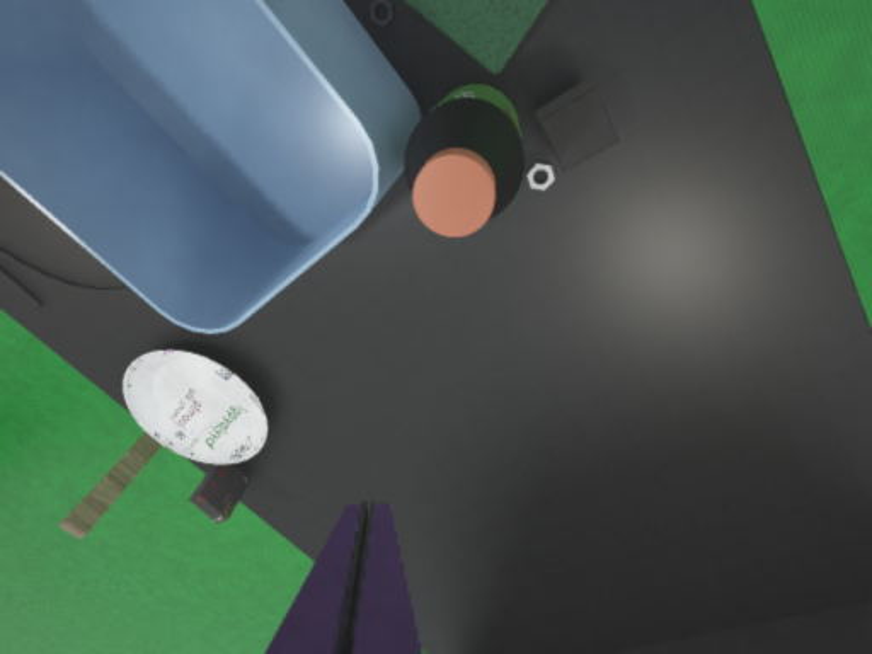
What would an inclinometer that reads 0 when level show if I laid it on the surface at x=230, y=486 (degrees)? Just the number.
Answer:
90
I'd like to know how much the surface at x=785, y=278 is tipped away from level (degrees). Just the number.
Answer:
0
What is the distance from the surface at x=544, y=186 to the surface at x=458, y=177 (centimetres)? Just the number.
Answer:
16.8
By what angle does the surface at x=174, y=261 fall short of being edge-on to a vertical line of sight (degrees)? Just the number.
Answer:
0
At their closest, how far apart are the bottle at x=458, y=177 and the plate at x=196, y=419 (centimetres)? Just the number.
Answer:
26.8
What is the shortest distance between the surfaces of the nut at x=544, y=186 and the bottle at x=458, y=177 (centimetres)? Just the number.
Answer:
1.7
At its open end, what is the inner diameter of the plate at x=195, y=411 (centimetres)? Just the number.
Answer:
14.0
